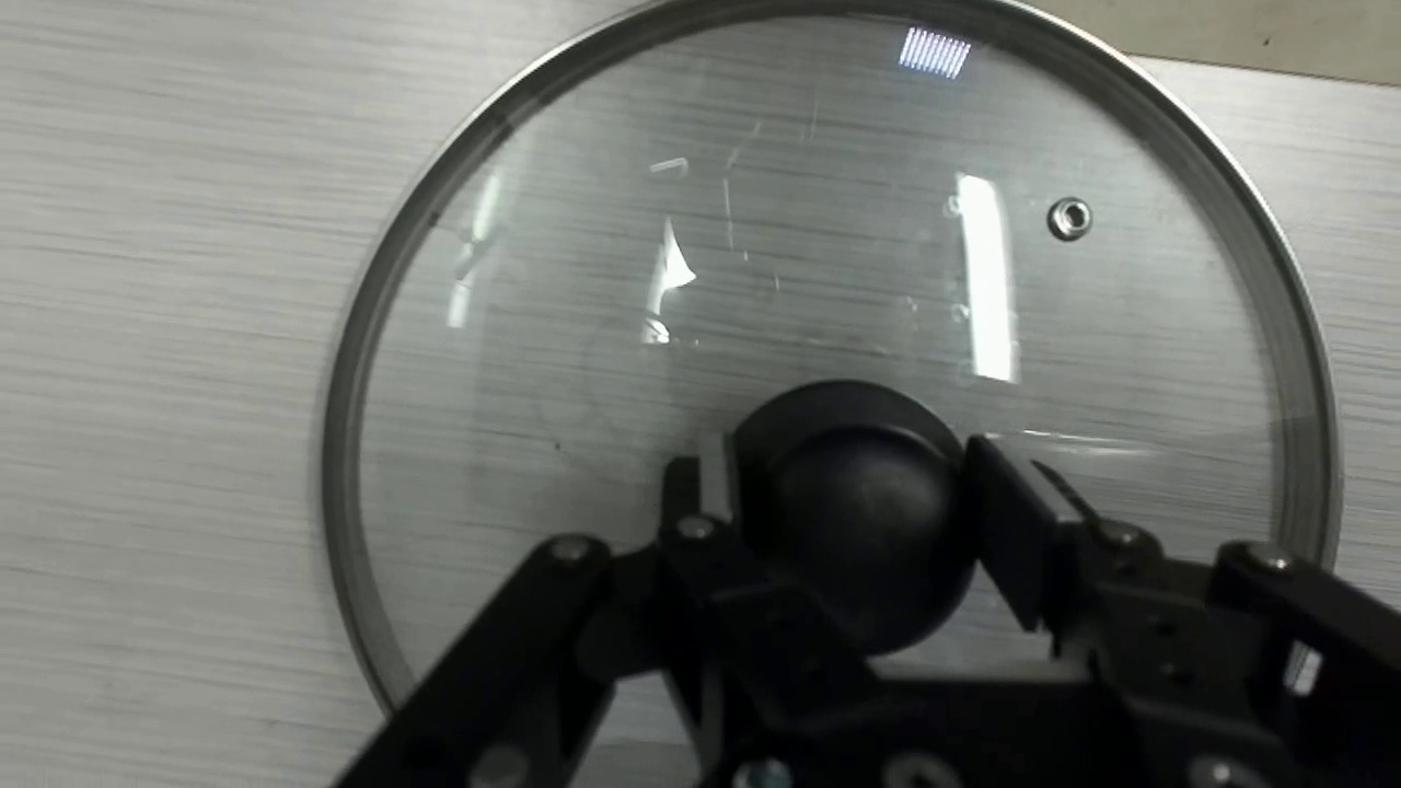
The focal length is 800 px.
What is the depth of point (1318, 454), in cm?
20.2
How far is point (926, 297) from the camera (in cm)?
20.1
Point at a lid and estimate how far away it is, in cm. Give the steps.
Location: (780, 195)
Edges: (332, 384), (1280, 238)
Span in pixels = sqrt((1280 - 332)^2 + (384 - 238)^2) = 959 px
True span: about 23.8 cm
Distance = focal length * true span / span in pixels = 800 * 23.8 / 959 = 19.9 cm
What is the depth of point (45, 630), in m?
0.21
